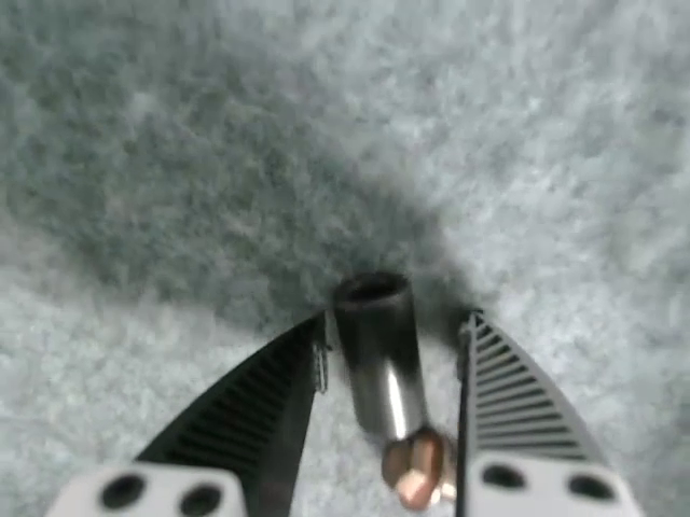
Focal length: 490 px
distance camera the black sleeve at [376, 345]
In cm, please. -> 10.5 centimeters
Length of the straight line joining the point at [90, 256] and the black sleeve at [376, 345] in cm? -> 6.8 centimeters
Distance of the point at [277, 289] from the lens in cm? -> 11.5 centimeters
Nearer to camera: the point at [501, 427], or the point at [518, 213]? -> The point at [501, 427]
